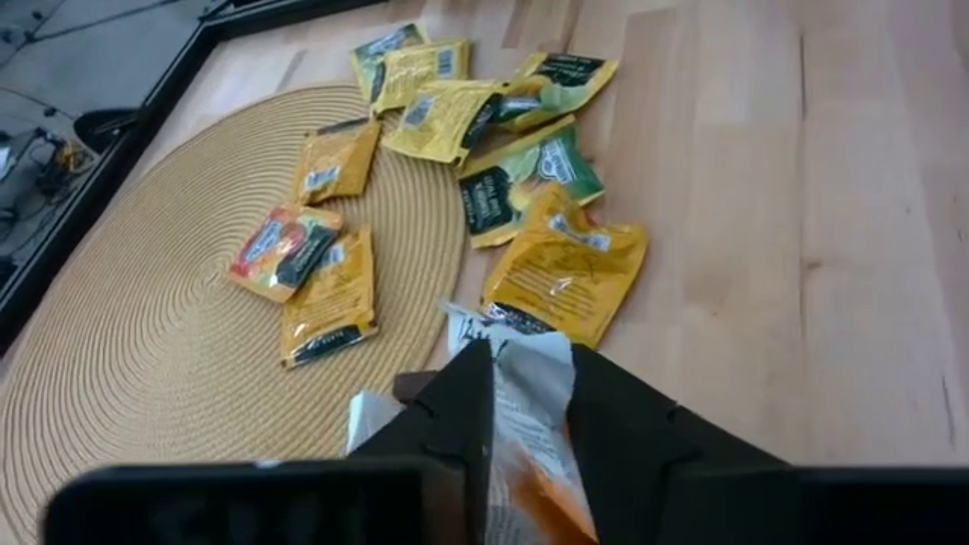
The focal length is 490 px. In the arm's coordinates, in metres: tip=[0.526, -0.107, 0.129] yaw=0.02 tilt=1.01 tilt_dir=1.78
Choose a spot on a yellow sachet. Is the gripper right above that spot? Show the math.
Yellow sachet: at (570, 264)
Going straight down, the gripper lands at: (593, 478)
Offset right in the picture ≈ 0.003 m
Offset up in the picture ≈ 0.092 m
Picture right, in the arm's axes = (cos(yaw), sin(yaw)) = (cos(0.02), sin(0.02)) = (1.000, 0.020)
Picture up, in the arm's axes = (-sin(yaw), cos(yaw)) = (-0.020, 1.000)
Move = offset right × picture right + offset up × picture up = 0.003 × (1.000, 0.020) + 0.092 × (-0.020, 1.000) = (0.001, 0.092) m
Goal = tip + move = (0.526, -0.107) + (0.001, 0.092) = (0.527, -0.015) m
Length of the move = √(0.001² + 0.092²) = 0.092 m
Lined up (within 0.02 m)? 0.092 ≥ 0.02, so no
